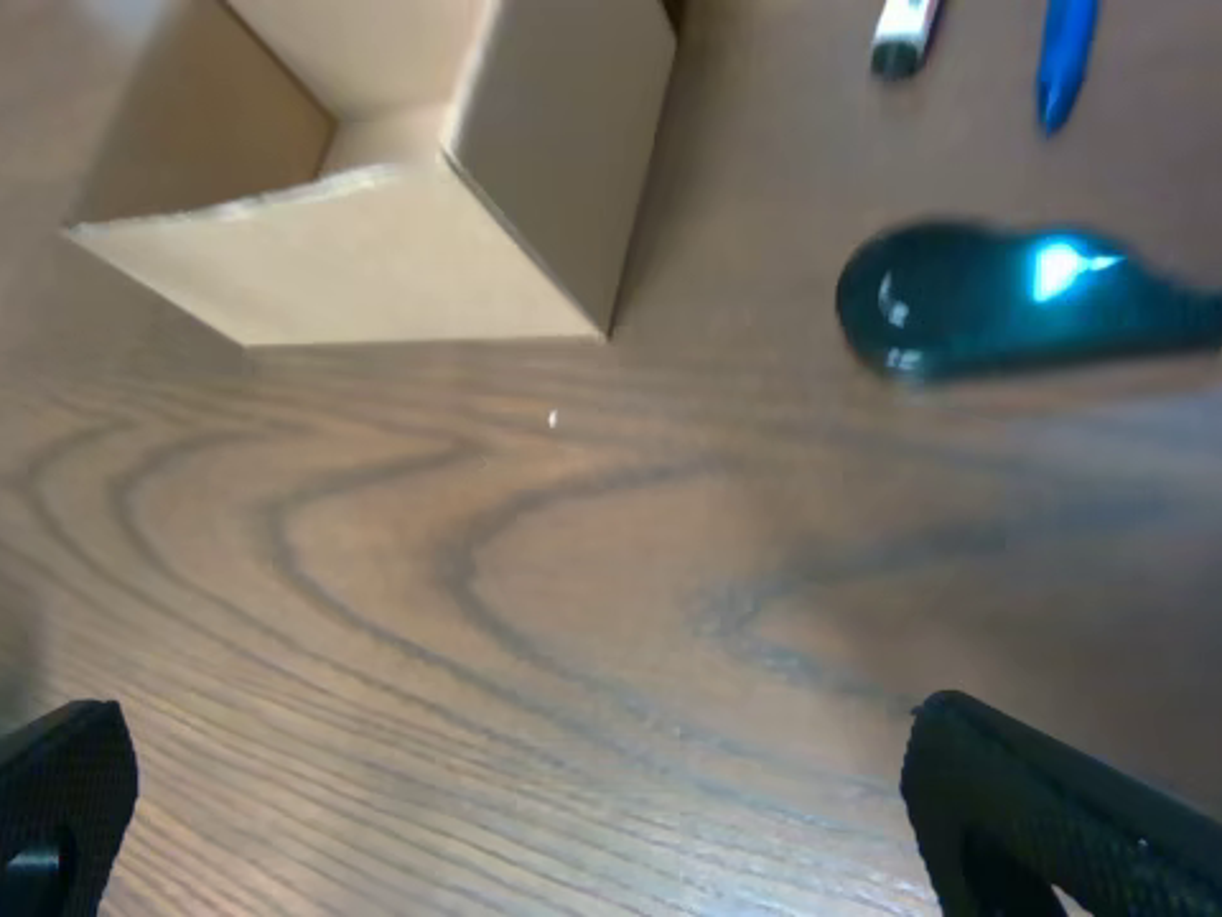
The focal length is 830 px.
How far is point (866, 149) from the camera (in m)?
0.265
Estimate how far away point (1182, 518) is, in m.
0.187
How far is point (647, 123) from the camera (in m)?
0.307
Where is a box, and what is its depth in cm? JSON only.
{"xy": [367, 179], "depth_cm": 22.2}
